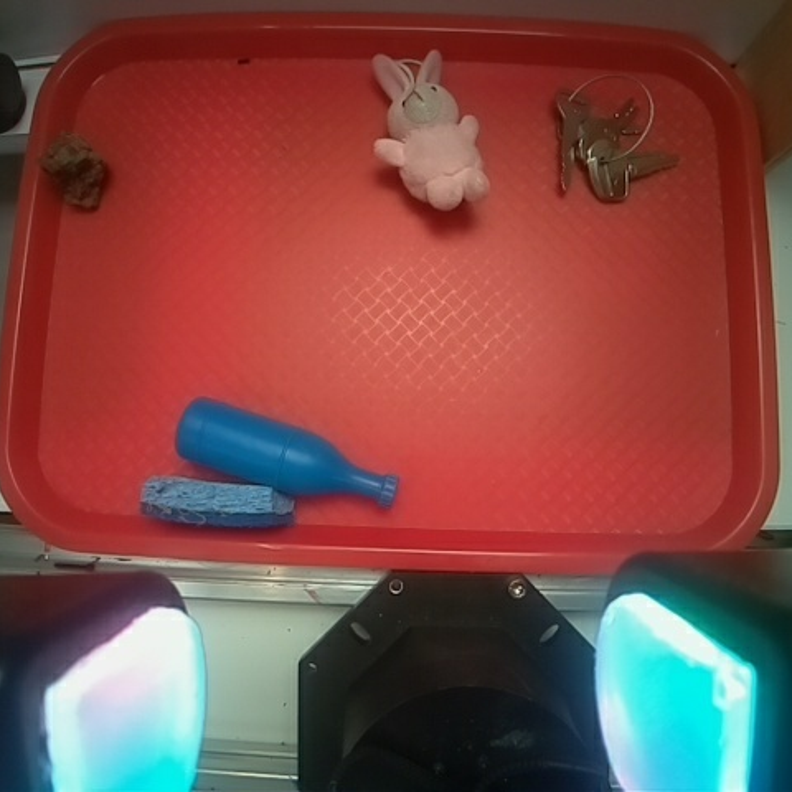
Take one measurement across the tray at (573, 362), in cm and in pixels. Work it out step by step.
True size ≈ 43.3 cm
Edges: (8, 284), (771, 301)
Size in the image = sqrt((771 - 8)^2 + (301 - 284)^2) = 763 px
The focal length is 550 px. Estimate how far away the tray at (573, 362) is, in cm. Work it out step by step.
Depth = focal length * true size / size in the image = 550 * 43.3 / 763 = 31.2 cm
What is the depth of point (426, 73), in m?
0.31
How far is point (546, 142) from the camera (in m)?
0.32
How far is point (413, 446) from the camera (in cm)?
30.3
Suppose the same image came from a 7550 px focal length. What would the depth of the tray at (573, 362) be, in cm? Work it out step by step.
Depth = focal length * true size / size in the image = 7550 * 43.3 / 763 = 428.5 cm
